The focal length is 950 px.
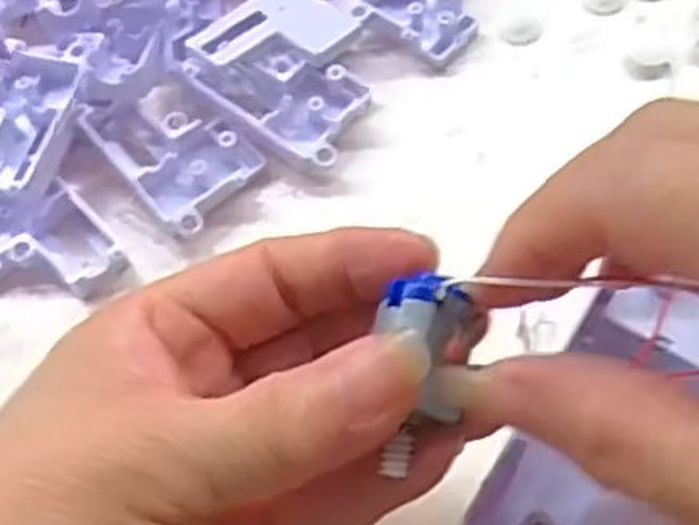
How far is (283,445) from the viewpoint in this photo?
167 millimetres

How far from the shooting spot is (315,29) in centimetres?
30.1

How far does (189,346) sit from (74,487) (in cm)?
4.3

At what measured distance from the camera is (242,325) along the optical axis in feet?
0.668

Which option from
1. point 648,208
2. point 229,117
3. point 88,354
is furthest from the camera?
point 229,117

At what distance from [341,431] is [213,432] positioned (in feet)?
0.072

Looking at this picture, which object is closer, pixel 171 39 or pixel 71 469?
pixel 71 469

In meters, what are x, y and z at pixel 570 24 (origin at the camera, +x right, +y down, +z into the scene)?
(0.073, -0.079, 0.311)

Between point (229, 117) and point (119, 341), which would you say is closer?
point (119, 341)

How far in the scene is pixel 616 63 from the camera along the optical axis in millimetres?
303

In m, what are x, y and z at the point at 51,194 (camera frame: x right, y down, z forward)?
(-0.087, -0.020, 0.285)

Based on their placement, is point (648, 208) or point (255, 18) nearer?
point (648, 208)

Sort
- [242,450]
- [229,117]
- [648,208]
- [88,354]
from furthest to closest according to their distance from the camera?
[229,117] > [88,354] > [242,450] > [648,208]

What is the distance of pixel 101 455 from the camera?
164 mm

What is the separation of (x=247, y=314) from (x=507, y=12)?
0.539 ft

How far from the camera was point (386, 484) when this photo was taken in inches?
7.19

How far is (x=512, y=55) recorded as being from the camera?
0.308m

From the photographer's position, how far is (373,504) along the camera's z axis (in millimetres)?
185

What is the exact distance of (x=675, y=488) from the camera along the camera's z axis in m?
0.149

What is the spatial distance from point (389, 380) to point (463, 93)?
0.158m

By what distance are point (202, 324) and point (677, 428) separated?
97mm

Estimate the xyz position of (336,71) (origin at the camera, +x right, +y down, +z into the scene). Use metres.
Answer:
(-0.004, -0.059, 0.295)

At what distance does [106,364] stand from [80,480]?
0.102 feet
